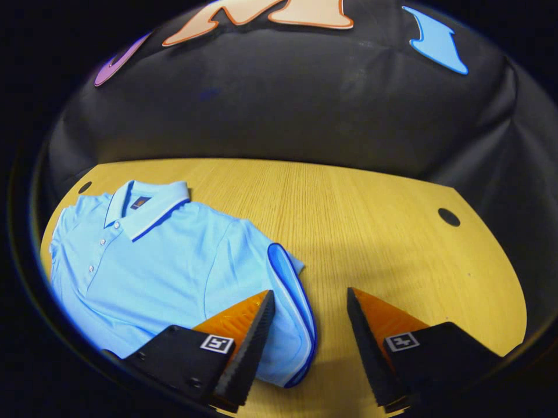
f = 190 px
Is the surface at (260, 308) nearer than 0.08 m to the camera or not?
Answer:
no
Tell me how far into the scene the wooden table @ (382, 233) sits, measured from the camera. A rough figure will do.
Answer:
Depth: 20 cm.
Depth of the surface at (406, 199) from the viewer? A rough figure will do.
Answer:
I'd say 26 cm.
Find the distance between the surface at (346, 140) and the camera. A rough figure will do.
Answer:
I'd estimate 31 cm.
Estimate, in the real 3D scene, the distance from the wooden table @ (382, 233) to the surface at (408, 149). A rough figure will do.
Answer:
About 25 cm, straight-line.
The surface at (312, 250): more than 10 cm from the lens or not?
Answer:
yes
